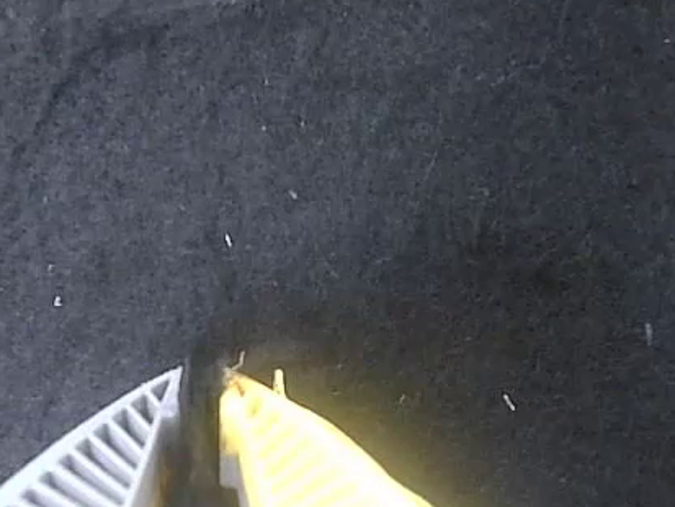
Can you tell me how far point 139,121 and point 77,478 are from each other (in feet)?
0.244

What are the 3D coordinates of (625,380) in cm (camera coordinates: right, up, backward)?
(5.4, -2.4, -14.4)

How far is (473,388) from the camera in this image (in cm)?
14.2

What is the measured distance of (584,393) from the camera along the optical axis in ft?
0.471

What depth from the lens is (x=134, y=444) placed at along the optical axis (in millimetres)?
109

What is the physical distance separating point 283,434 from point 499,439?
48 mm

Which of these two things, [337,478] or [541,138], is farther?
[541,138]

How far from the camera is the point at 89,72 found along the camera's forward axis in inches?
5.83

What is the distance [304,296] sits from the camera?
143 millimetres

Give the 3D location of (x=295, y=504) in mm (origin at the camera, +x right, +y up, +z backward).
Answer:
(-6, -34, -99)

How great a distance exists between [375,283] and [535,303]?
3.0 centimetres

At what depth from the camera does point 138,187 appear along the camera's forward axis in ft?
0.475

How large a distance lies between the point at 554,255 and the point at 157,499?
0.087 m

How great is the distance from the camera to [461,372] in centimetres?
14.3

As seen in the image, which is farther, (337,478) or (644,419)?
(644,419)

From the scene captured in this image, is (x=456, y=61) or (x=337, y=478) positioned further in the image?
(x=456, y=61)

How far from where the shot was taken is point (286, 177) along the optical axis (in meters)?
0.147

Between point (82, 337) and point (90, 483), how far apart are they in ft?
0.147

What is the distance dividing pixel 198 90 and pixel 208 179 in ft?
0.060

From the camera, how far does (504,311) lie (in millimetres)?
145

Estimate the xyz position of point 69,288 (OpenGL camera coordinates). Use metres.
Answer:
(-0.052, -0.007, -0.141)
